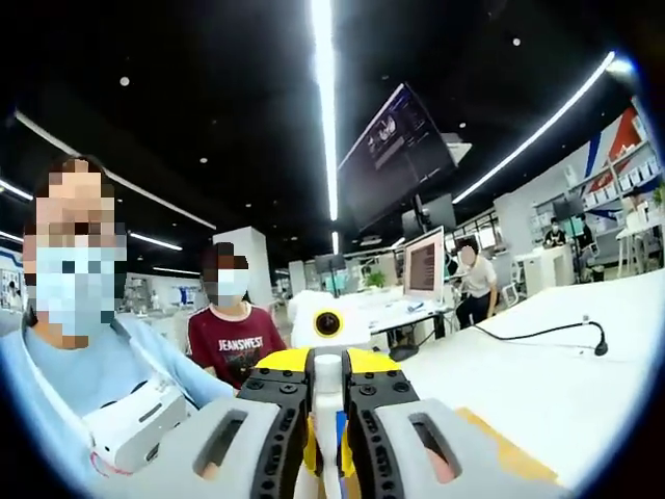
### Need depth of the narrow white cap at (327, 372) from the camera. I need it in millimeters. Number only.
103

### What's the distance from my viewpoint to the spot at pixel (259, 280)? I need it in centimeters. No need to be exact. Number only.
452

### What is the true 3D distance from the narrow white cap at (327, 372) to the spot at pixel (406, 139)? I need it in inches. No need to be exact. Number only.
28

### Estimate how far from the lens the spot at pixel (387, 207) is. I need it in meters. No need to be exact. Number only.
0.81

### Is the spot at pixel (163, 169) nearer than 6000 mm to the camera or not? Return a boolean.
true

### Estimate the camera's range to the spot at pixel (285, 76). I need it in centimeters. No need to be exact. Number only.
156

